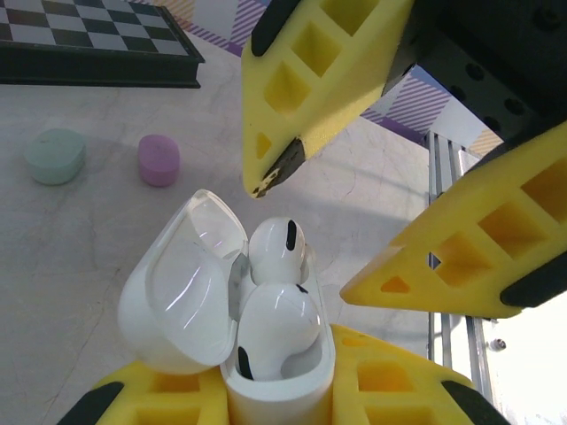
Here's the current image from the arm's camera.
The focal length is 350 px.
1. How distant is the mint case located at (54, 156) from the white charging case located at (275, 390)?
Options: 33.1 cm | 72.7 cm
33.1 cm
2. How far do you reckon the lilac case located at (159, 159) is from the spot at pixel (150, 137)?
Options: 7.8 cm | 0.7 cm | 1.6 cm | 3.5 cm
3.5 cm
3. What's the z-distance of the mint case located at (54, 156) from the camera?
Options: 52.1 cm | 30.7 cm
30.7 cm
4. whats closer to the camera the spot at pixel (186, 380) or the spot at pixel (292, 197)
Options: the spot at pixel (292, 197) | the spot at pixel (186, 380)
the spot at pixel (186, 380)
